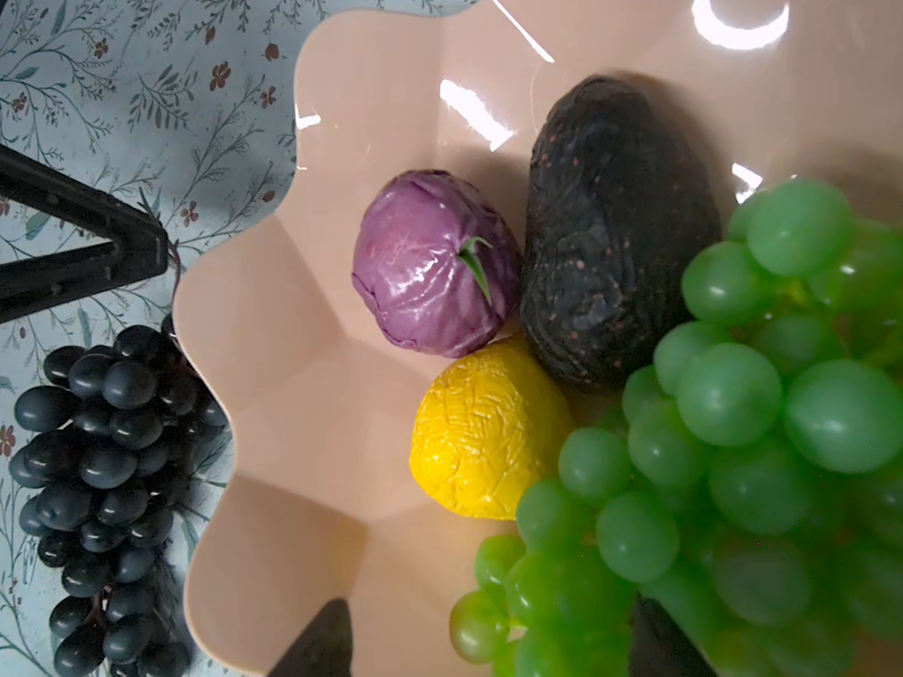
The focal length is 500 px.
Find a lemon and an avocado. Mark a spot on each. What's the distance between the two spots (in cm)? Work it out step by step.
Lemon: at (491, 421), depth ~ 13.8 cm
Avocado: at (624, 218), depth ~ 12.8 cm
Difference in the image plane ~ 6.1 cm
Depth difference = 13.8 - 12.8 = 1.0 cm
Total distance = sqrt(difference in the image plane**2 + depth difference**2) = sqrt(6.1**2 + 1.0**2) = 6.2 cm
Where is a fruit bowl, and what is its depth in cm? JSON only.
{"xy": [861, 67], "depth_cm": 13.0}
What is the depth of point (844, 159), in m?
0.139
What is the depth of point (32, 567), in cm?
28.3
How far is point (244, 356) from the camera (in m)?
0.176
